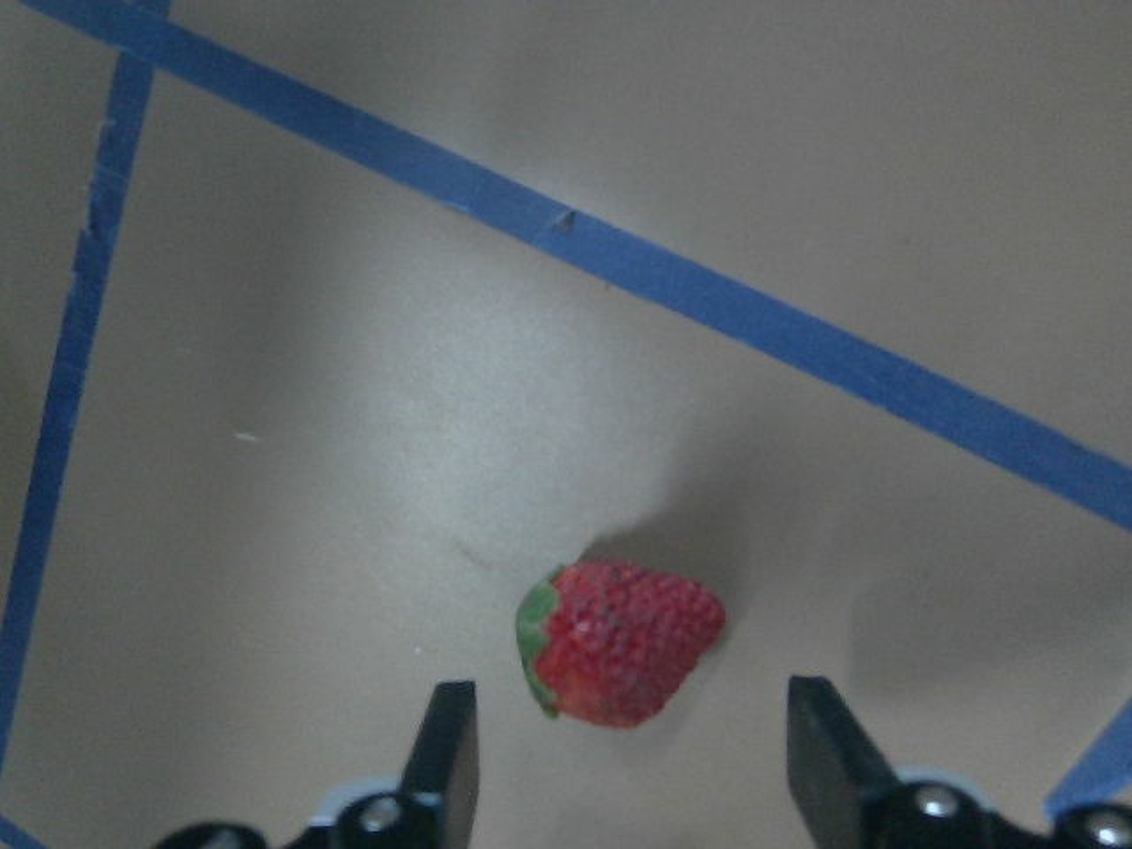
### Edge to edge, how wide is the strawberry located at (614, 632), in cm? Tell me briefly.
Somewhere near 3.5 centimeters.

